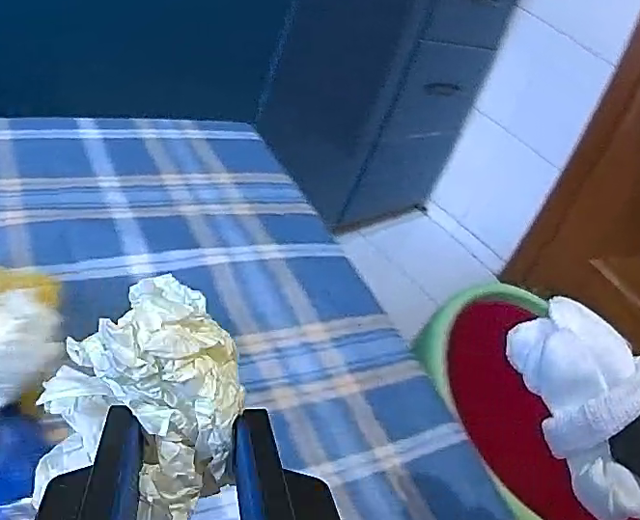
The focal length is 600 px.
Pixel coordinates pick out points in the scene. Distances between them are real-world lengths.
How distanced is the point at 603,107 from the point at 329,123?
2.269ft

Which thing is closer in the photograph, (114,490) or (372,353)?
(114,490)

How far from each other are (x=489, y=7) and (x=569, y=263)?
2.145 ft

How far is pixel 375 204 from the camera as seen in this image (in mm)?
1460

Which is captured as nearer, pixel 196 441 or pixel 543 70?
pixel 196 441

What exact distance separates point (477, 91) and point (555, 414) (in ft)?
4.585

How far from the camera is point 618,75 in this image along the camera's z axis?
47.95 inches

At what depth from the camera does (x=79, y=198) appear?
14.12 inches

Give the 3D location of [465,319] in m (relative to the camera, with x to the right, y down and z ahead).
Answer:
(0.114, 0.045, 0.452)

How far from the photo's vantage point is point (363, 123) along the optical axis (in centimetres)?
118.6

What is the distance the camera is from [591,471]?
18.8cm

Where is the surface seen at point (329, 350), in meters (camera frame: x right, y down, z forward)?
(0.006, 0.051, 0.338)

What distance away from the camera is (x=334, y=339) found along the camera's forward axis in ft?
1.140

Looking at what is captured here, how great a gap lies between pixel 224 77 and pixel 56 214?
546mm

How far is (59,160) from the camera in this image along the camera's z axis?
38.4 cm

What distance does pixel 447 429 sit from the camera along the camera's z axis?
0.323m

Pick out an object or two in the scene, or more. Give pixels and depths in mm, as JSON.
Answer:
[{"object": "crumpled cream paper ball", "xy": [159, 372], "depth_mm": 115}, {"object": "blue scrap", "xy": [5, 461], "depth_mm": 186}]

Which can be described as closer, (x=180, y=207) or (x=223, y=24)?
(x=180, y=207)
